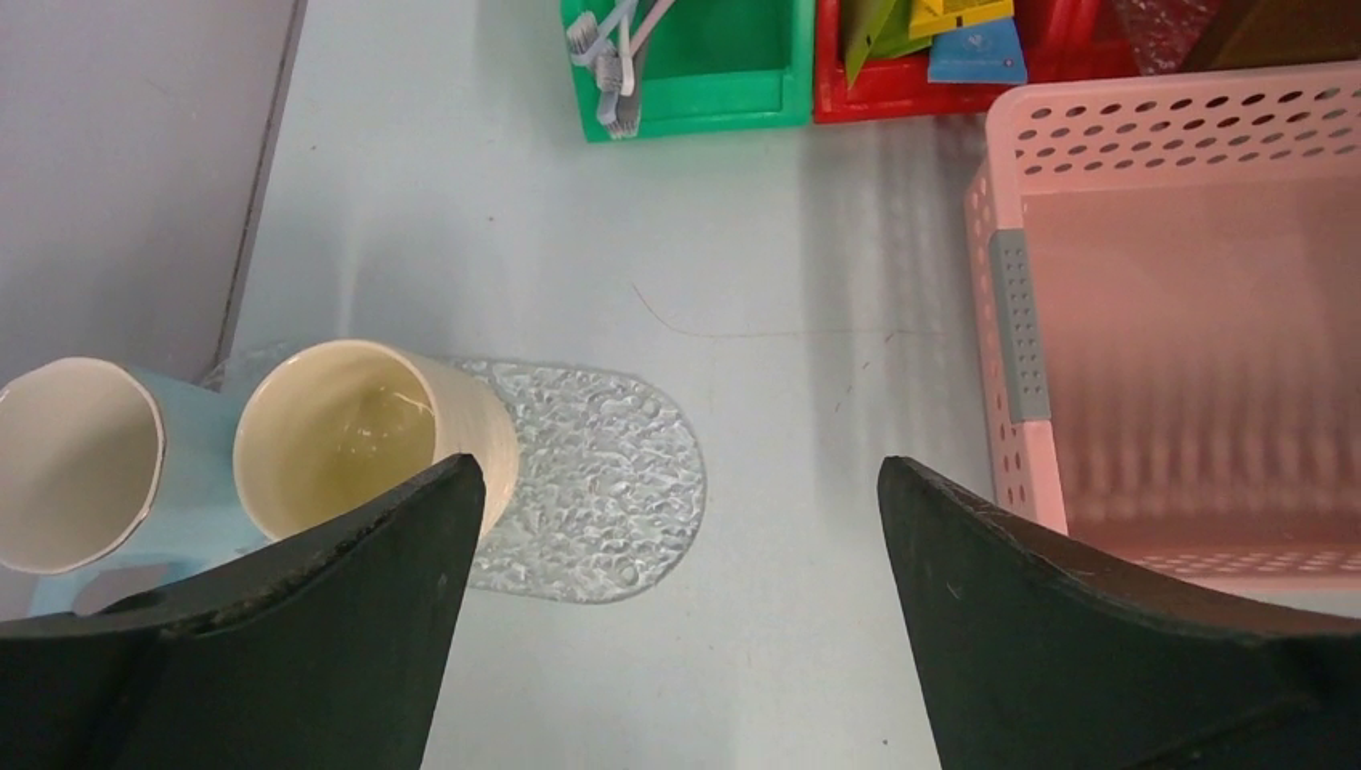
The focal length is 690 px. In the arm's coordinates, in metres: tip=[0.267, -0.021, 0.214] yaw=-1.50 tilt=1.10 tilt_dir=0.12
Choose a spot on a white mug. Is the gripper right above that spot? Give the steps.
White mug: pixel (361, 413)
Where the gripper would land: (720, 515)
Offset right in the picture ≈ -0.186 m
Offset up in the picture ≈ 0.052 m
Picture right, in the arm's axes = (cos(yaw), sin(yaw)) = (cos(-1.50), sin(-1.50)) = (0.071, -0.997)
Picture up, in the arm's axes = (-sin(yaw), cos(yaw)) = (0.997, 0.071)
Move = offset right · picture right + offset up · picture up = -0.186 · (0.071, -0.997) + 0.052 · (0.997, 0.071) = (0.039, 0.189) m
Target = tip + move = (0.267, -0.021) + (0.039, 0.189) = (0.306, 0.168) m
Distance to move = √(0.039² + 0.189²) = 0.193 m
Lined up (within 0.02 m)? 0.193 ≥ 0.02, so no
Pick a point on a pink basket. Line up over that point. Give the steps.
Pink basket: pixel (1164, 201)
Where the gripper would land: (720, 515)
Offset right in the picture ≈ 0.236 m
Offset up in the picture ≈ 0.161 m
Picture right, in the arm's axes = (cos(yaw), sin(yaw)) = (cos(-1.50), sin(-1.50)) = (0.071, -0.997)
Picture up, in the arm's axes = (-sin(yaw), cos(yaw)) = (0.997, 0.071)
Move = offset right · picture right + offset up · picture up = 0.236 · (0.071, -0.997) + 0.161 · (0.997, 0.071) = (0.177, -0.224) m
Target = tip + move = (0.267, -0.021) + (0.177, -0.224) = (0.444, -0.245) m
Distance to move = √(0.177² + (-0.224)²) = 0.285 m
Already lined up (within 0.02 m)? 0.285 ≥ 0.02, so no
